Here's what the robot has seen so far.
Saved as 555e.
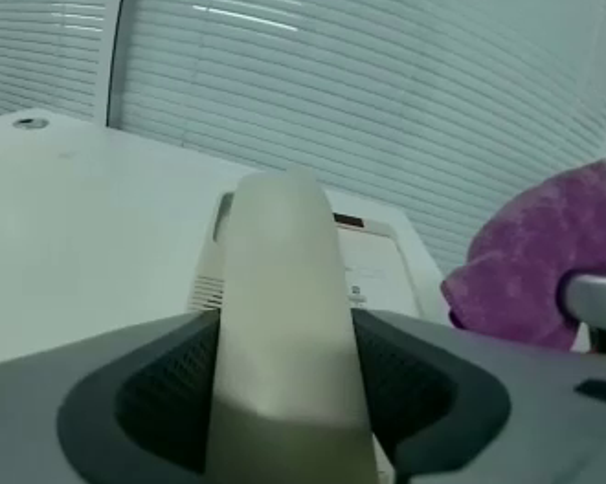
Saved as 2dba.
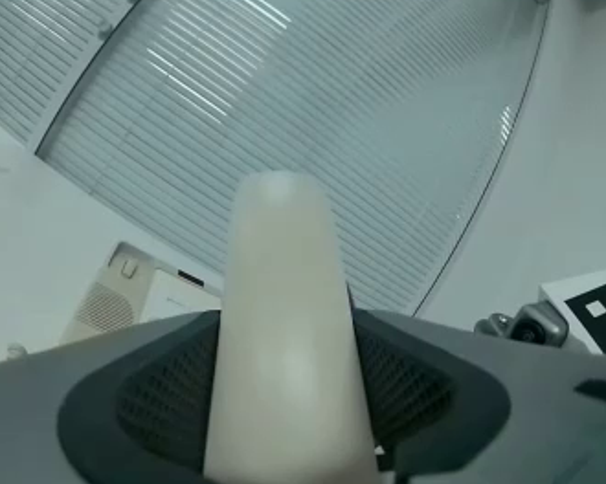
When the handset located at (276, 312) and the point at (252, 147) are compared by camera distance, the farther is the point at (252, 147).
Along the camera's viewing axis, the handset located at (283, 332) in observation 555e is 9.2 centimeters out.
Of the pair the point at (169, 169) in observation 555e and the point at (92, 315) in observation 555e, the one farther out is the point at (169, 169) in observation 555e.
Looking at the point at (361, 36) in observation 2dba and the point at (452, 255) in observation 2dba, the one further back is the point at (452, 255) in observation 2dba.
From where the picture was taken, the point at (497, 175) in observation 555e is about 48.2 centimeters away.
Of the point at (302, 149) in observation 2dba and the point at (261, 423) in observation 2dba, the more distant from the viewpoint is the point at (302, 149) in observation 2dba.
